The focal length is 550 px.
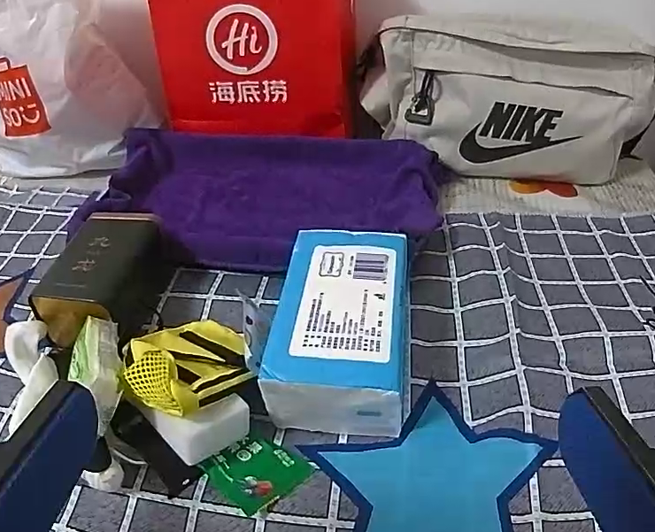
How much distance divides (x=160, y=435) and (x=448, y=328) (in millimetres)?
238

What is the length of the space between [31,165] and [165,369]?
490 millimetres

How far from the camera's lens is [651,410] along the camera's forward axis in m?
0.349

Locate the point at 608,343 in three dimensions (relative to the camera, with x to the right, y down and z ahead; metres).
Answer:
(0.228, 0.065, 0.399)

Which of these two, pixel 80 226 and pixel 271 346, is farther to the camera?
pixel 80 226

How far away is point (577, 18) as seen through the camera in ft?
2.045

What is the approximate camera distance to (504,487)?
0.312 metres

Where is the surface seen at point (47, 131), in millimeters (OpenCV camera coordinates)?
(-344, -160, 591)

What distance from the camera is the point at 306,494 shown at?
1.058 feet

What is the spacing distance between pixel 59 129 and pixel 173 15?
19.6 cm

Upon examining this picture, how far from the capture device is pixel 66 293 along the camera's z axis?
0.391 m

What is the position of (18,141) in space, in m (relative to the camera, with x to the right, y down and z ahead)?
(-0.399, -0.155, 0.608)

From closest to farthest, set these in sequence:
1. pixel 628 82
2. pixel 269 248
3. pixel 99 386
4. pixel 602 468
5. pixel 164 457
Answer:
pixel 602 468 < pixel 99 386 < pixel 164 457 < pixel 269 248 < pixel 628 82

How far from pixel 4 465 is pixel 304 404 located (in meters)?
0.278

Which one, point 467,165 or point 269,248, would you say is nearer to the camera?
point 269,248

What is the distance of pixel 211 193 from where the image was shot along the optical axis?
608mm

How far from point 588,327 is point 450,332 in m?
0.117

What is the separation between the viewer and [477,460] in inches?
13.02

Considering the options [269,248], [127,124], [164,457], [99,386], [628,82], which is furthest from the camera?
[127,124]

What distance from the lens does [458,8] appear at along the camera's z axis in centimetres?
64.2

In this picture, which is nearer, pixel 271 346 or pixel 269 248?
pixel 271 346

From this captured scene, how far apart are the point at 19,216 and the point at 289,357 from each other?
444 millimetres

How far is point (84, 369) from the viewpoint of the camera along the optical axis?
0.321m
